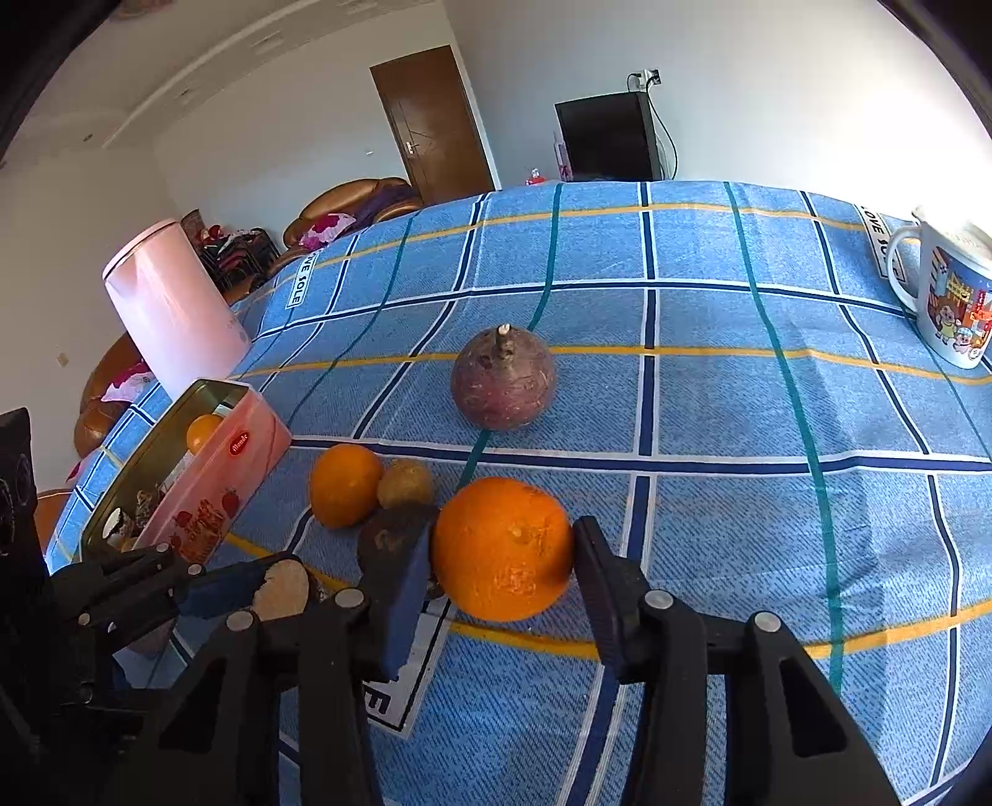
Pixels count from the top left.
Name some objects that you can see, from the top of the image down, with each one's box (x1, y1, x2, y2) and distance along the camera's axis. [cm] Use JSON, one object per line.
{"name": "black television", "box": [556, 92, 665, 181], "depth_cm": 123.3}
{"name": "brown leather sofa", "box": [268, 177, 423, 277], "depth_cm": 298.6}
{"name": "pink cushion", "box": [299, 213, 355, 250], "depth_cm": 283.1}
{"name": "purple round vegetable", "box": [451, 324, 557, 430], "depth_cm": 15.9}
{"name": "small brown fruit", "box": [377, 458, 434, 508], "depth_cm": 15.4}
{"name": "dark round fruit", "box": [356, 503, 443, 599], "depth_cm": 13.0}
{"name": "small brown fruit", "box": [251, 559, 311, 621], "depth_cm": 11.5}

